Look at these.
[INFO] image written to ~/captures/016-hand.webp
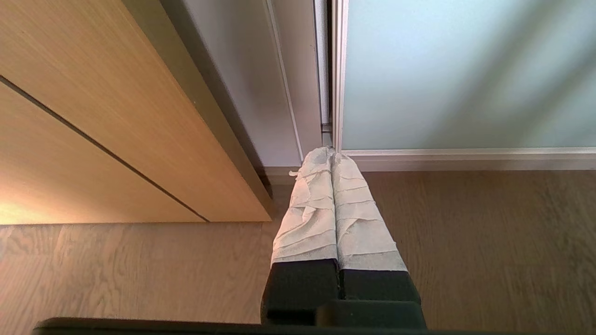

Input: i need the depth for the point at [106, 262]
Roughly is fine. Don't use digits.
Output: Seventy-nine centimetres
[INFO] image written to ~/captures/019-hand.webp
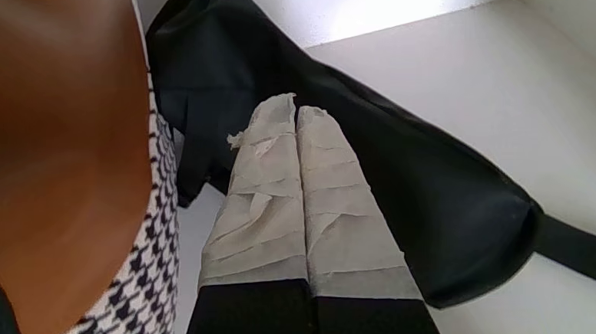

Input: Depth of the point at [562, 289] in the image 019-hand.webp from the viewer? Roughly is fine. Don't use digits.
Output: Fifty-six centimetres
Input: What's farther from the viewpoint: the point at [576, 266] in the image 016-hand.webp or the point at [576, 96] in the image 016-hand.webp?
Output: The point at [576, 266] in the image 016-hand.webp
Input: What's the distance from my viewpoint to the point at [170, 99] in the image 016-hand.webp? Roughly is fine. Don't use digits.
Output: Thirty-one centimetres
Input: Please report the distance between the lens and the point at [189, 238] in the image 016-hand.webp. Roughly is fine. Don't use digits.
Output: Seventy-nine centimetres
